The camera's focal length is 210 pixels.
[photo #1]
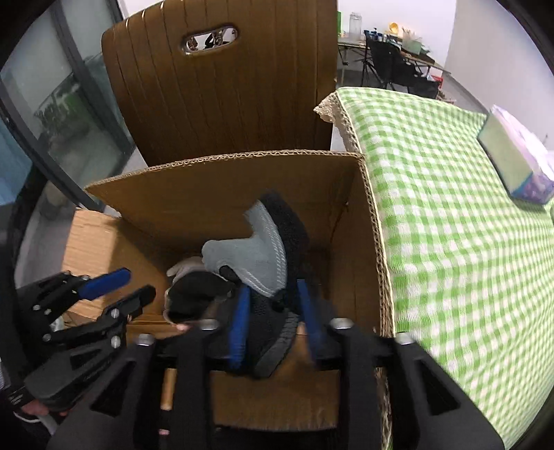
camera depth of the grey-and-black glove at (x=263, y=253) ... 12cm
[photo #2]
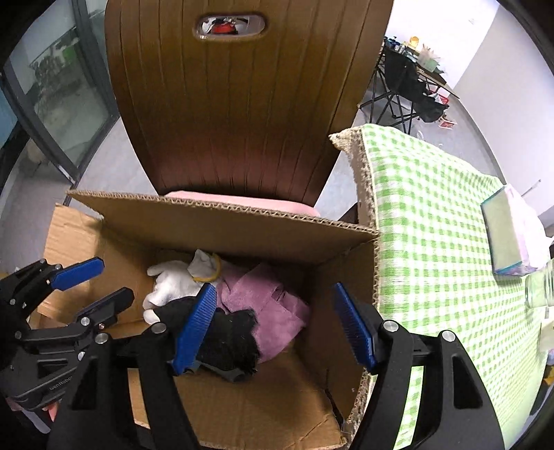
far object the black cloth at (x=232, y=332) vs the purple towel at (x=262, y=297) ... the purple towel
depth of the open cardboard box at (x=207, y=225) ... 18cm
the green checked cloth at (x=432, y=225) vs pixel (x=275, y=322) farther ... pixel (x=275, y=322)
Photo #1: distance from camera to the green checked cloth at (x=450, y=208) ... 12cm
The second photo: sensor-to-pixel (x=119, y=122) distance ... 115cm
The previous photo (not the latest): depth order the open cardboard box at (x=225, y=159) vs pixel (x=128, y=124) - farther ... pixel (x=128, y=124)
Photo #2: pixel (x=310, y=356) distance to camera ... 25cm
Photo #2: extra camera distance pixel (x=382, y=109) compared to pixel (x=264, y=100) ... 107cm
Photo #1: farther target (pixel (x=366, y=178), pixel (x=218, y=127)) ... pixel (x=218, y=127)
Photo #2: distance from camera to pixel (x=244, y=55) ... 21cm
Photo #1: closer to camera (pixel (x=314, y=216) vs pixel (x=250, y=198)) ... pixel (x=250, y=198)
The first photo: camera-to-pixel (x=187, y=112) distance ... 30cm
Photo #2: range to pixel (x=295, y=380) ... 20cm
